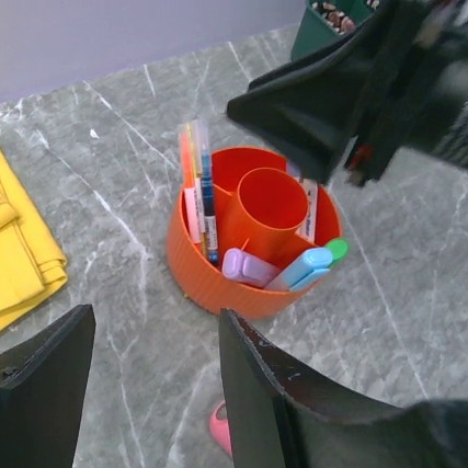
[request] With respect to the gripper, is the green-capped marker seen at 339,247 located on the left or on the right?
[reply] right
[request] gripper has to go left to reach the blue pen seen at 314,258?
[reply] no
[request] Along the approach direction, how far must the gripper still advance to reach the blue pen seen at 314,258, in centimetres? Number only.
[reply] 11.5
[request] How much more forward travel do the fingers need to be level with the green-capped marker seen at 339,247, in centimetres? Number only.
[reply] 13.7
